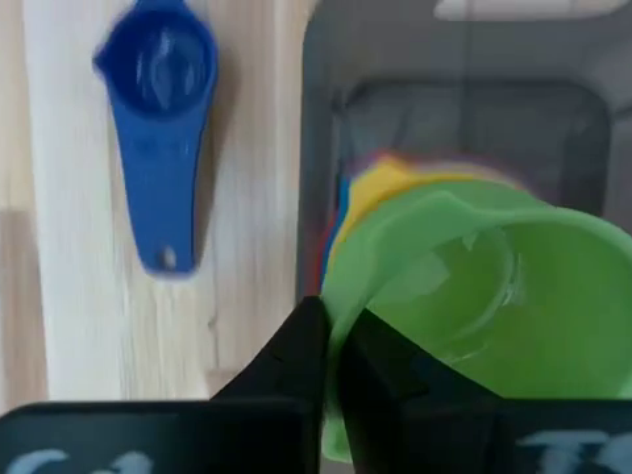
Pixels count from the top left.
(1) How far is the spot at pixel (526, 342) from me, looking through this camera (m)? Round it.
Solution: Roughly 0.12 m.
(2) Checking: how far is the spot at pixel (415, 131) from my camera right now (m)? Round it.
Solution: Roughly 0.20 m.
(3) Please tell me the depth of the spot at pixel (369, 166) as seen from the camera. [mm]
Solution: Roughly 206 mm.
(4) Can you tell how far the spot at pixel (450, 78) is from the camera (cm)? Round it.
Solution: Roughly 20 cm.
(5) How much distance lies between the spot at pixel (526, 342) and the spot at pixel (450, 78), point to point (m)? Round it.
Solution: Roughly 0.13 m.
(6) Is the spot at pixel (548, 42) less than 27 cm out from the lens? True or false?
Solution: True.
